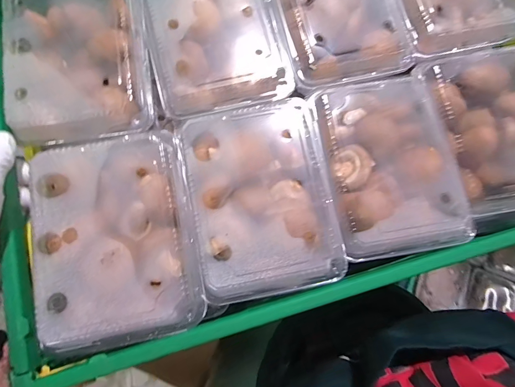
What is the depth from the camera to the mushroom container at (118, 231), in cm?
27.8
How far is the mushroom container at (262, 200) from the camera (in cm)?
30.1
